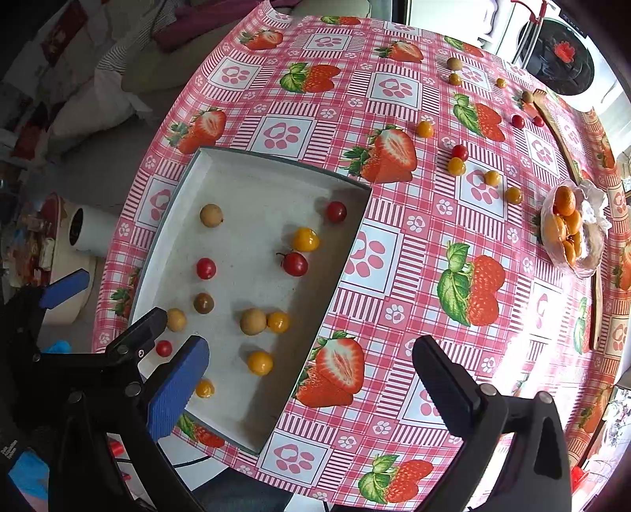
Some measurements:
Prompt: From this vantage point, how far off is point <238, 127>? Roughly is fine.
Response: About 283 mm from the camera.

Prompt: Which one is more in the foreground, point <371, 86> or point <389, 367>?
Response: Point <389, 367> is closer to the camera.

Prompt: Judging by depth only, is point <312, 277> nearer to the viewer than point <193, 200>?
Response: yes

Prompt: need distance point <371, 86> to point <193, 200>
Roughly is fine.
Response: 289 mm or so.

